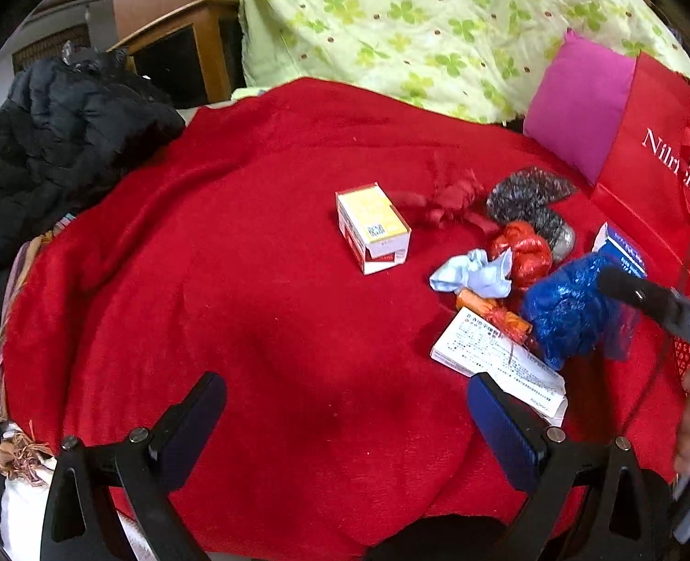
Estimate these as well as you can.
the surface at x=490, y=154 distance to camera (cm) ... 44.5
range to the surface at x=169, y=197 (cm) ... 38.3
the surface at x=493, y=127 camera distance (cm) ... 59.1
